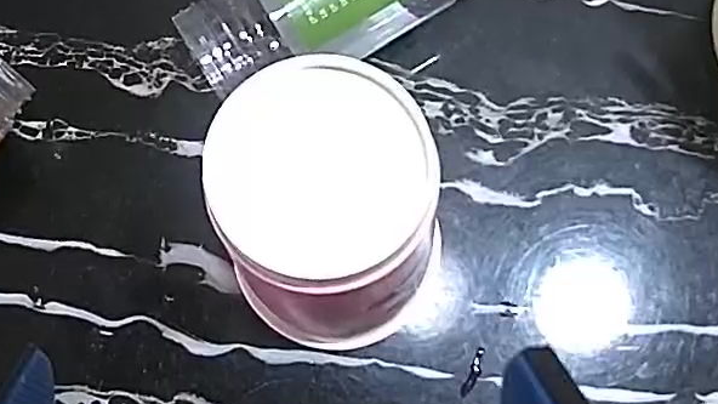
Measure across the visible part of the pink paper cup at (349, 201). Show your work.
Physical span ≈ 5.9 cm
Endpoints: (203, 201), (439, 201)
Span in pixels = 439 − 203 = 236 px
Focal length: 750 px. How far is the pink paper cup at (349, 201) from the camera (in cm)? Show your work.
Depth = focal length × physical span / span in pixels = 750 × 5.9 / 236 = 18.8 cm
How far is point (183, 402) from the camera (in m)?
0.306
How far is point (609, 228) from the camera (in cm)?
30.5
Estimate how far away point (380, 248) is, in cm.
18.0
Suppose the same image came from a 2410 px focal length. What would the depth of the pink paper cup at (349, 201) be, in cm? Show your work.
Depth = focal length × physical span / span in pixels = 2410 × 5.9 / 236 = 60.2 cm
